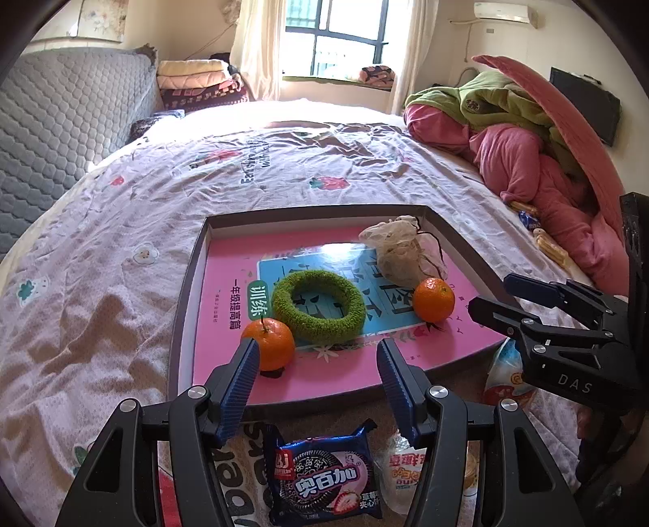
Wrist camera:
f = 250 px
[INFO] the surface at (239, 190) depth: 37.9 cm.
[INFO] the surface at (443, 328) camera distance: 20.6 cm.
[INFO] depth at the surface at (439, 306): 19.5 cm.
